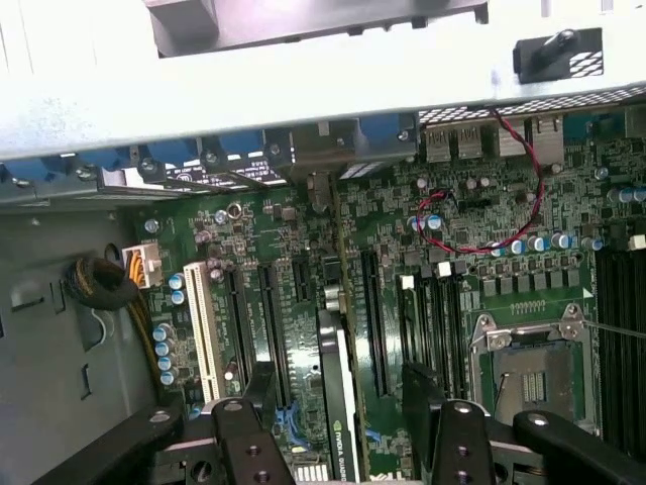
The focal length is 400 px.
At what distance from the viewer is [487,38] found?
8.4cm

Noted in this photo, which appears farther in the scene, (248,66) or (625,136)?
(625,136)

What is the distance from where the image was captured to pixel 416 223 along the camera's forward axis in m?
0.23

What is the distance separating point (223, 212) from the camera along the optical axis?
0.23 meters

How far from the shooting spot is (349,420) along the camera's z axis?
0.17m

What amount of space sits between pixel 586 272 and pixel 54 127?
275 mm

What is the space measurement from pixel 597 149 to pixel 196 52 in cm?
25.0

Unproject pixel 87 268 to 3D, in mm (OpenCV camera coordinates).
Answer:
(-106, 10, 177)

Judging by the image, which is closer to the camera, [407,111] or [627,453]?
[407,111]

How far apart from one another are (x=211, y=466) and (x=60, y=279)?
13.1 cm

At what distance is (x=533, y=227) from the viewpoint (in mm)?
239

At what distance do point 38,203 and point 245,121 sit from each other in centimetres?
10.1

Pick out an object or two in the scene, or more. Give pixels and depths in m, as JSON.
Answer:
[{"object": "gpu", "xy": [338, 404], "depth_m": 0.174}]

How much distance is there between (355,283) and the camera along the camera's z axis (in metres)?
0.24

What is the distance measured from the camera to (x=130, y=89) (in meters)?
0.08

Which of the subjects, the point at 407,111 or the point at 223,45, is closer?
the point at 407,111

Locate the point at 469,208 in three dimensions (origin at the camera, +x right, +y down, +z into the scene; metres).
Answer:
(0.087, -0.023, 0.234)

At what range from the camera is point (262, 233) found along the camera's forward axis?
0.779 feet
